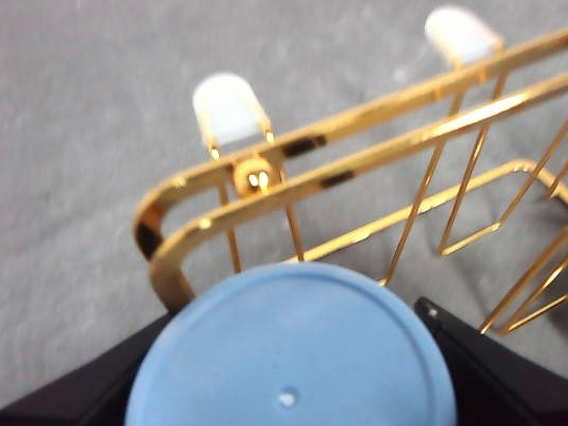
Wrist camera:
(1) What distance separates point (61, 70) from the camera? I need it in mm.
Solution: 400 mm
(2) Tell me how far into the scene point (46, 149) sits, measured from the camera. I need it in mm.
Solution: 351 mm
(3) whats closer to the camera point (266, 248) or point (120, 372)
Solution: point (120, 372)
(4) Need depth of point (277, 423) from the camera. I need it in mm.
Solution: 83 mm
